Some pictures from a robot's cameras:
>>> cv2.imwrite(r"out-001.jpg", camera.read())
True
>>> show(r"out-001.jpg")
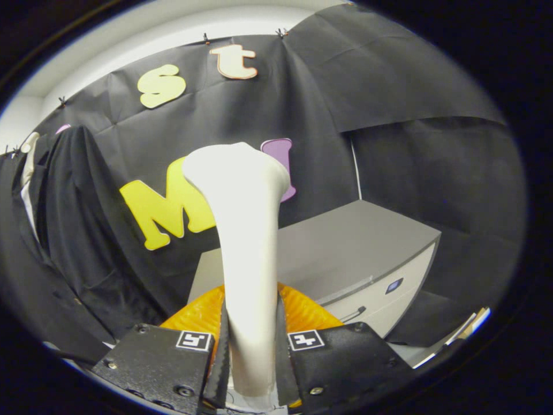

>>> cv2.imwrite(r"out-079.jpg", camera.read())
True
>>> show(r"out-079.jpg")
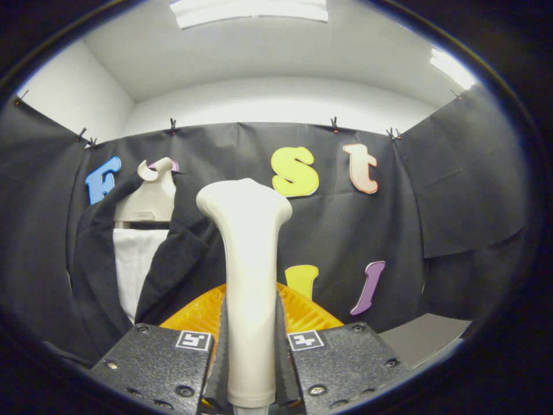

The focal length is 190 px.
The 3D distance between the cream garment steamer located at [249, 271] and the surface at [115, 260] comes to 10 inches.
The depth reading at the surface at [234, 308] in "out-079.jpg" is 4 inches.
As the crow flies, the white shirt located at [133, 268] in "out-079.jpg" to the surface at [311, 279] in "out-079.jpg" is 23 inches.
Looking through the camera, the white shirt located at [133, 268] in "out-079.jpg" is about 8 inches away.
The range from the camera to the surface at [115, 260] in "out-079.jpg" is 8 inches.
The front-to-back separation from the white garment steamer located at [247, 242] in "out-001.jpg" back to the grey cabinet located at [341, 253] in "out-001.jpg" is 9 inches.
